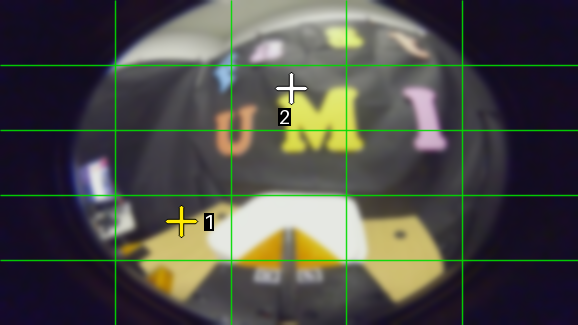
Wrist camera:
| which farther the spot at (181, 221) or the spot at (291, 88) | spot at (181, 221) |
